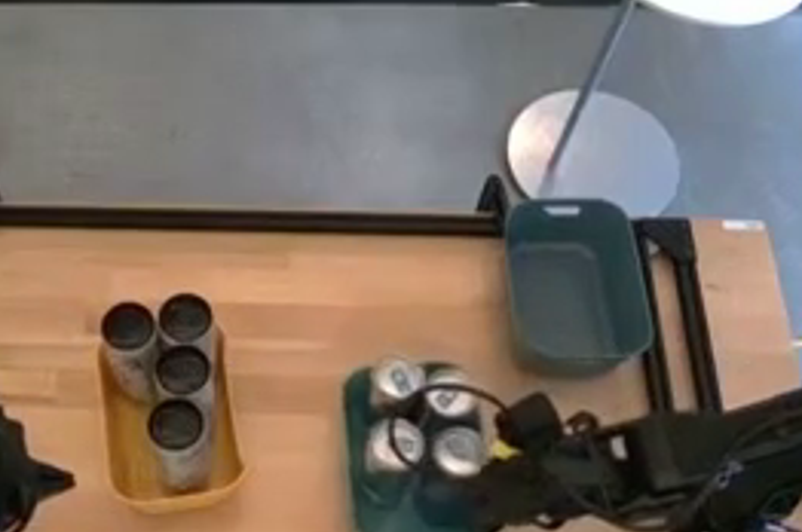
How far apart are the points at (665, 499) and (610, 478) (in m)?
0.05
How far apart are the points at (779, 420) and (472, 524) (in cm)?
28.2
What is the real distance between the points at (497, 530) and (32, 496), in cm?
43.7
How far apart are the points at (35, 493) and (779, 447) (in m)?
0.58
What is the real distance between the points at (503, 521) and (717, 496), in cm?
20.2
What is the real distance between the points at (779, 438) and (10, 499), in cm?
59.3
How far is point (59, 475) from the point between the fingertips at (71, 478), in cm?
1.8
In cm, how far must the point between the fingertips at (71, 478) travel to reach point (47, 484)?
3.5
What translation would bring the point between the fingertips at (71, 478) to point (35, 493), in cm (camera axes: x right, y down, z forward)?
-2.0, 0.7, -4.7
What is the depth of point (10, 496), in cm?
75.6
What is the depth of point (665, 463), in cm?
78.9
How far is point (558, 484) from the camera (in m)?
0.81
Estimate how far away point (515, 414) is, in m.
0.91
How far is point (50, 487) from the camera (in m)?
0.80
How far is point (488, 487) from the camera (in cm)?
92.3
